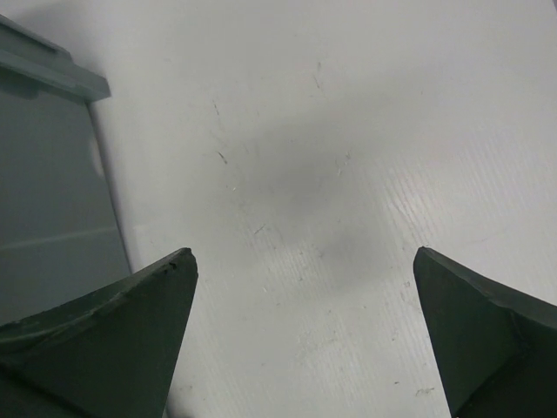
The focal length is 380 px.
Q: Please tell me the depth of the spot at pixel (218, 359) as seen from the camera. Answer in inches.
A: roughly 13.1 inches
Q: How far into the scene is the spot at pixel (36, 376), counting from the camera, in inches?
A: roughly 2.6 inches
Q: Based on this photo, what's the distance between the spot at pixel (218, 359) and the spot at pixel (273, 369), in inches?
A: roughly 2.0 inches
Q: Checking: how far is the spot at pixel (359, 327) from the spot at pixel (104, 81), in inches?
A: roughly 11.9 inches
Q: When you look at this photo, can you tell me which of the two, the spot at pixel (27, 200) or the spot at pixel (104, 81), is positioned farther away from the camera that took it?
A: the spot at pixel (104, 81)
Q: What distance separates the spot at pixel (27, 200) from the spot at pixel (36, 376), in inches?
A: roughly 8.3 inches
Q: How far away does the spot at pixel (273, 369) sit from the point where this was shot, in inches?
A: roughly 12.8 inches
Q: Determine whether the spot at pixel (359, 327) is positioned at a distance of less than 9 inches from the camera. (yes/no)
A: no
